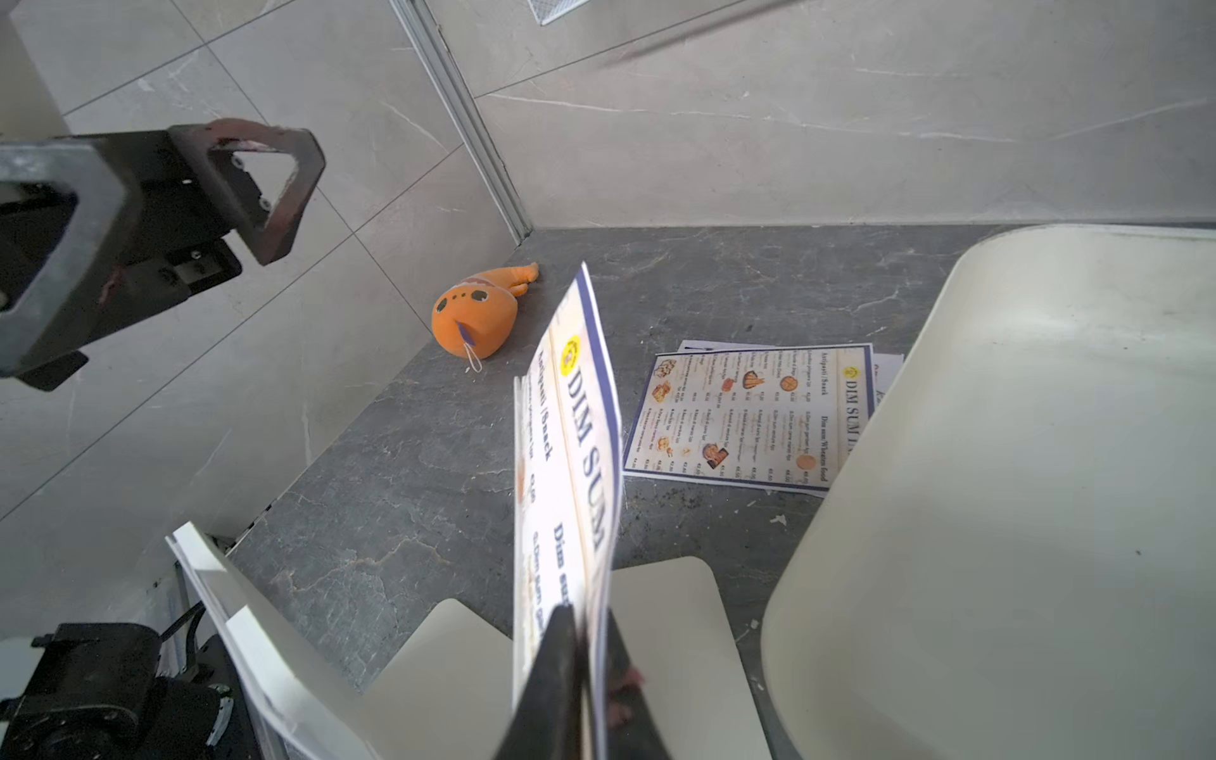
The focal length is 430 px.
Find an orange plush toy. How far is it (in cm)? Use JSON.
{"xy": [475, 310], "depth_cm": 55.4}
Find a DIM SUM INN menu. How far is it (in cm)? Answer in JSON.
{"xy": [753, 418], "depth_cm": 37.8}
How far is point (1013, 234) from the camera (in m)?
0.299
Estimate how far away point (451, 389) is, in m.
0.605
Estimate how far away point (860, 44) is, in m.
0.398
